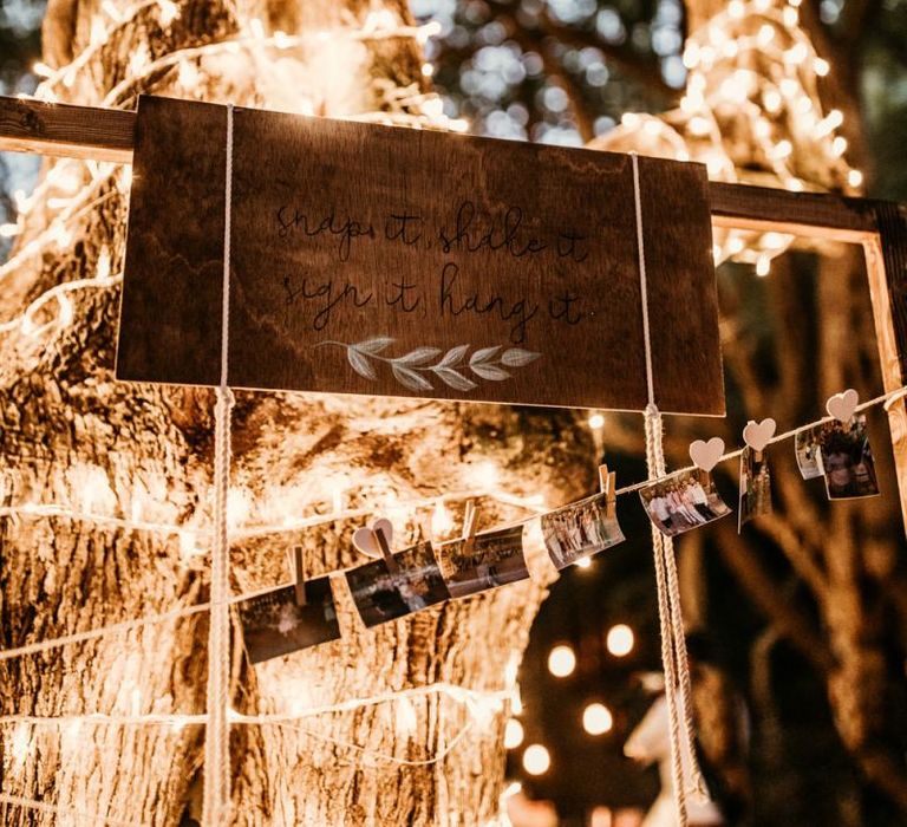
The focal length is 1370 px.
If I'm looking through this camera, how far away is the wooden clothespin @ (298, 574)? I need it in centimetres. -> 128.6 centimetres
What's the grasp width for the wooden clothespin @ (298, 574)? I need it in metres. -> 0.011 metres
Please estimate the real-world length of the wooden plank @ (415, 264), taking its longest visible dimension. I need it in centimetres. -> 61.1 centimetres
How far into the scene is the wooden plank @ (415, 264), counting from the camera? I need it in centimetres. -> 143.3 centimetres
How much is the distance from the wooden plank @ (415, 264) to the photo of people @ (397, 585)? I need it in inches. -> 13.4 inches
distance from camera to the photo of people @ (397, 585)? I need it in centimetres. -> 132.8 centimetres
